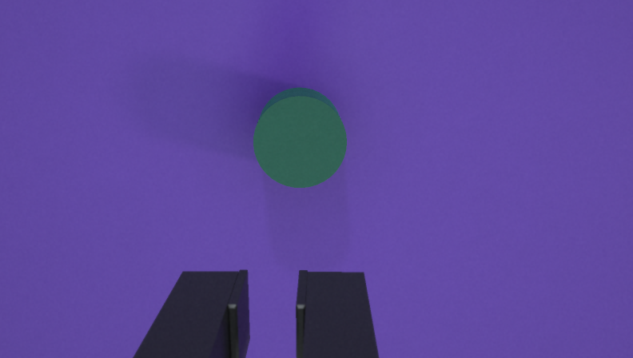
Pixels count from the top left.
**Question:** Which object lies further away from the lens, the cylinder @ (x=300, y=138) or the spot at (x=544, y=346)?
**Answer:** the spot at (x=544, y=346)

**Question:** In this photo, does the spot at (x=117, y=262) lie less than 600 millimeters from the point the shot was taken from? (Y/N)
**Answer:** Y

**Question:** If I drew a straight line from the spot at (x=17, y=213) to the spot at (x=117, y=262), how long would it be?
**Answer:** 44 millimeters

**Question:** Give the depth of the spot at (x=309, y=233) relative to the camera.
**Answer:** 242 millimeters

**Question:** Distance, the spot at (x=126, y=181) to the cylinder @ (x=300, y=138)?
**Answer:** 78 millimeters

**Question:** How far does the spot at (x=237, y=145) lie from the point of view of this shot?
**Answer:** 231 millimeters

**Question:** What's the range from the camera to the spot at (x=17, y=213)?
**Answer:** 235 millimeters

